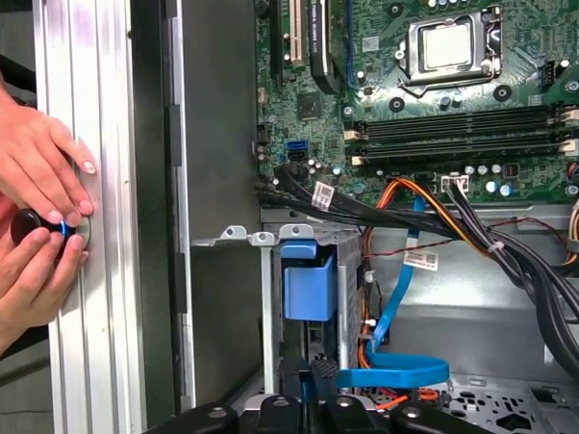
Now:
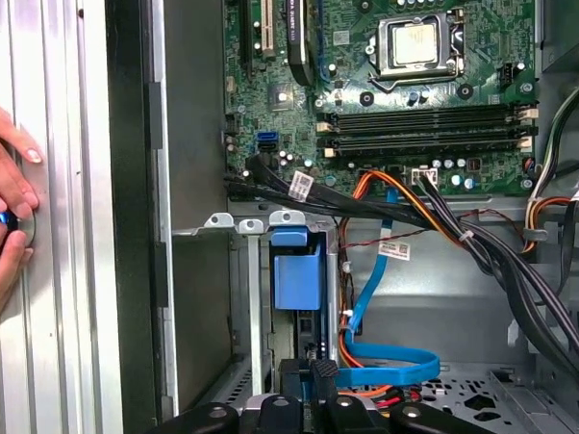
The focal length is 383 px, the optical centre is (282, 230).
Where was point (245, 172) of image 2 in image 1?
[275, 181]
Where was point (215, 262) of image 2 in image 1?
[245, 267]
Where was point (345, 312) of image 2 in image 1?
[368, 321]
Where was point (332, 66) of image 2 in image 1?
[360, 74]
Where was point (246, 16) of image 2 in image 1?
[277, 28]
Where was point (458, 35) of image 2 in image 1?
[494, 34]
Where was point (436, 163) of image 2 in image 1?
[468, 169]
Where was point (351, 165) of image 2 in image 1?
[379, 172]
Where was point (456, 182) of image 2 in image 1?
[491, 189]
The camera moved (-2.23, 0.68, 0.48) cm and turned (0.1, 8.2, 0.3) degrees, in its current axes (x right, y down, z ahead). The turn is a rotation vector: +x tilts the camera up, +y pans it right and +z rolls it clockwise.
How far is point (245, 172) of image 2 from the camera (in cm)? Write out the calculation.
Match in image 1: (275, 181)
Lens distortion: small
Without the rotation = (275, 181) rotated by (-0.1, -8.2, -0.3) degrees = (219, 181)
Disparity in x = 219 − 245 = -26 px
Pixels from centre = 219 − 282 = -63 px
Depth = (focal length × move right − pixels from centre × move ahead) / disparity = (383 × (-2.23) − (-63) × 0.48) / (-26) = (-854.09 − (-30.24)) / (-26) = -823.85 / (-26) = 31.7 cm
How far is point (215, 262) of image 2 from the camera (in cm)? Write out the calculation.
Match in image 1: (245, 267)
Lens distortion: small
Without the rotation = (245, 267) rotated by (-0.1, -8.2, -0.3) degrees = (189, 269)
Disparity in x = 189 − 215 = -26 px
Pixels from centre = 189 − 282 = -93 px
Depth = (focal length × move right − pixels from centre × move ahead) / disparity = (383 × (-2.23) − (-93) × 0.48) / (-26) = (-854.09 − (-44.64)) / (-26) = -809.45 / (-26) = 31.1 cm
